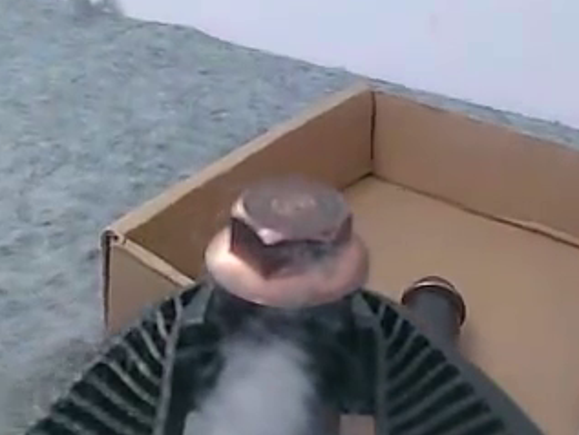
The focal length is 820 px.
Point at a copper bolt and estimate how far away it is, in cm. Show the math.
Pixel: (287, 249)
Edges: (286, 178), (286, 306)
Size in the image = 306 - 178 = 128 px
Actual size: about 1.6 cm
Distance from the camera = focal length * actual size / size in the image = 820 * 1.6 / 128 = 10.2 cm
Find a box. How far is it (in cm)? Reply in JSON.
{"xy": [570, 249], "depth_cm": 30.8}
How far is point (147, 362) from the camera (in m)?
0.10
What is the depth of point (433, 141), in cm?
32.5
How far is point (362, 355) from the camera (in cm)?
10.7
